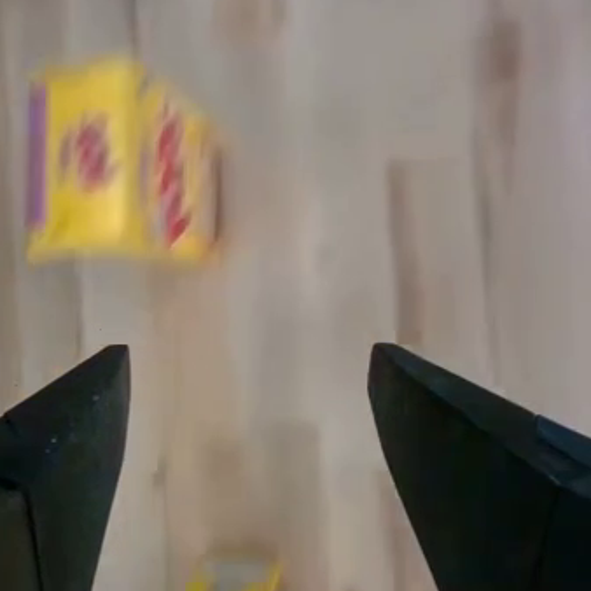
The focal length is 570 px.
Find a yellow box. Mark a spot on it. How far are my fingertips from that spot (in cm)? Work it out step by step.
Where the fingertips would meet: pixel (267, 374), depth ≈ 10.9 cm
Yellow box: pixel (121, 149), depth ≈ 20.3 cm
Forward = object depth − fingertip depth = 20.3 − 10.9 = 9.4 cm
Right of the fingertips ≈ -4.3 cm
Down from the fingertips ≈ -6.4 cm
Distance = √(forward² + right² + down²) = √(9.4² + (-4.3)² + (-6.4)²) = 12.2 cm
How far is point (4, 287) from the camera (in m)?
0.354
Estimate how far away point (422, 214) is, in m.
0.289
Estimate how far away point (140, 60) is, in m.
0.330
